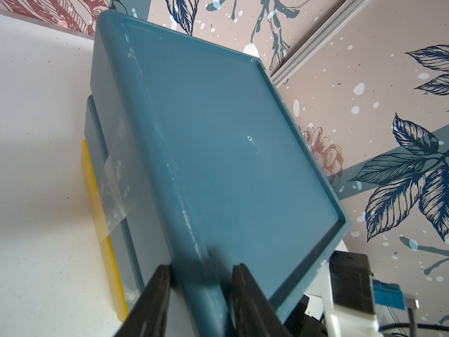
depth of the box located at (x=216, y=151) (centimeters): 13.2
Wrist-cam up/down from the gripper's centerline toward the box located at (x=216, y=151): up
lateral correction for the box located at (x=216, y=151) (centimeters; count right as positive): +1.0
